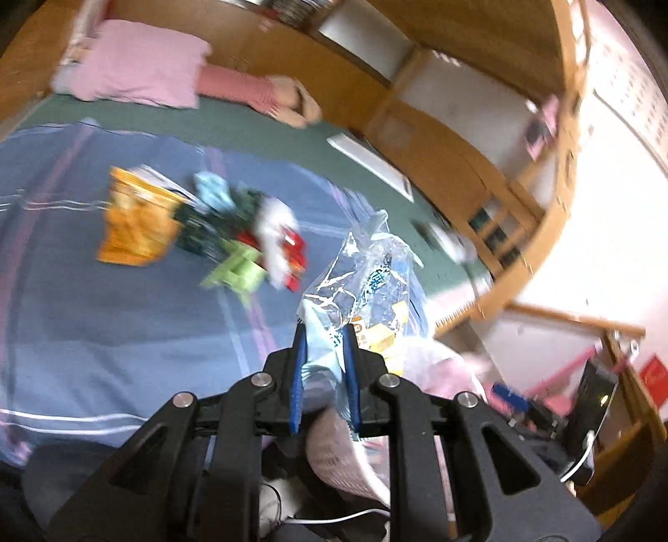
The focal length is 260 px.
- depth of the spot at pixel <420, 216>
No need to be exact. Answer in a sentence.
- Along the camera's viewing axis, the spot at pixel <420, 216> is 1.08 m out.
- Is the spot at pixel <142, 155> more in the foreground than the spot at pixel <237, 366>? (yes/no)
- no
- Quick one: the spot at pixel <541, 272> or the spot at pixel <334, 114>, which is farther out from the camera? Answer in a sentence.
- Of the two, the spot at pixel <334, 114> and the spot at pixel <541, 272>, the farther is the spot at pixel <334, 114>.
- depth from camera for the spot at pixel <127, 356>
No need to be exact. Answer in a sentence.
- The z-distance from the camera to the spot at pixel <127, 356> is 0.19 m.
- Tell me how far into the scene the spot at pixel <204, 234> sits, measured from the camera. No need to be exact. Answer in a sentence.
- The z-distance from the camera to the spot at pixel <204, 234> is 0.31 m.
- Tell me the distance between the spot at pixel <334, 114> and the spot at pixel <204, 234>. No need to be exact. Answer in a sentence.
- The distance from the spot at pixel <334, 114> to the spot at pixel <204, 234> is 1.62 m.
